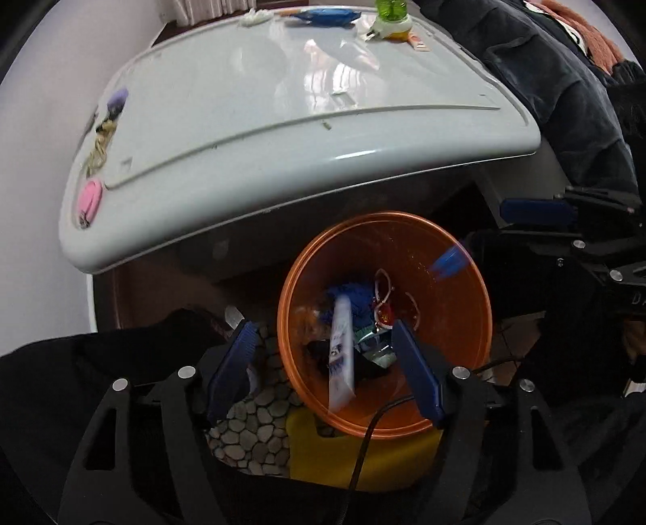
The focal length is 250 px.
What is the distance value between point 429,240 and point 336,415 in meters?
0.218

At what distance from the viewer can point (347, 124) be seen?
7.69 inches

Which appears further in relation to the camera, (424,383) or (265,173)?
(265,173)

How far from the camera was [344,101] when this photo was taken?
0.675ft

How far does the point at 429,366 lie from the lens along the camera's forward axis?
8.1 cm

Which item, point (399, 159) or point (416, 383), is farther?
point (399, 159)

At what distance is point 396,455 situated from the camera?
0.196 m

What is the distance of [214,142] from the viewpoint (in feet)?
0.596

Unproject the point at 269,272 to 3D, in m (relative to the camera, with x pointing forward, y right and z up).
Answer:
(0.512, -0.116, -0.022)

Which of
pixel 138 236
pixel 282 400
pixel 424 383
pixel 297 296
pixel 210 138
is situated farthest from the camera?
pixel 282 400

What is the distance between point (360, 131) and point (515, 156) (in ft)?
0.709

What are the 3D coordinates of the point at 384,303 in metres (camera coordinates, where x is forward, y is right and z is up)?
(0.410, 0.102, -0.071)

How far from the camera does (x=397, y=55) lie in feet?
0.825

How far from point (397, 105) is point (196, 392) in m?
0.278

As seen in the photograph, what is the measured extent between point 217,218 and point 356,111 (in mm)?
159

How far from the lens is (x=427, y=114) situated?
8.27 inches

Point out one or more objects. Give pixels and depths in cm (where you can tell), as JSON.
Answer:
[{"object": "white tube", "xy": [341, 359]}, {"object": "blue packet", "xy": [323, 15]}, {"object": "pale grey worktop", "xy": [282, 133], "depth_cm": 18.8}, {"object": "crumpled tissue", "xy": [254, 16]}, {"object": "orange bin", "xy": [464, 323], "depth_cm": 26.8}]

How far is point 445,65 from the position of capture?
25.7 cm
